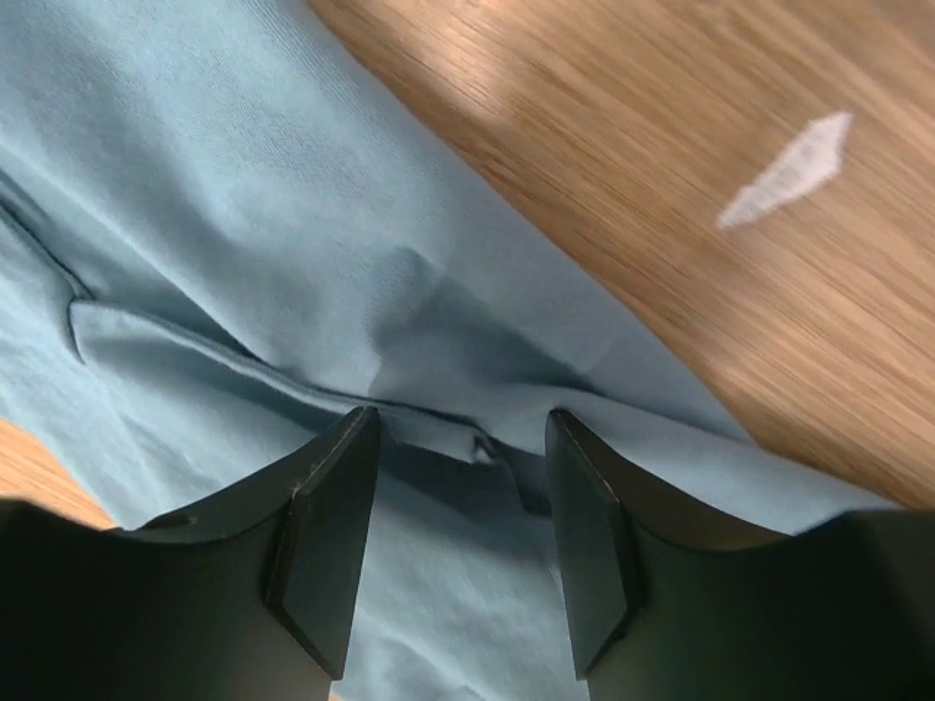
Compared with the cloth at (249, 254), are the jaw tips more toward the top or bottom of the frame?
Bottom.

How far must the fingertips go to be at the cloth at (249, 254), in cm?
~6.8 centimetres.

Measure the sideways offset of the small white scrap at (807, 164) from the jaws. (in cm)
Right 6.8 centimetres.

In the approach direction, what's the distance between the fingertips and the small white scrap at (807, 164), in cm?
~1.7 centimetres.

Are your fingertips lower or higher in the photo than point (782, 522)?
Higher.

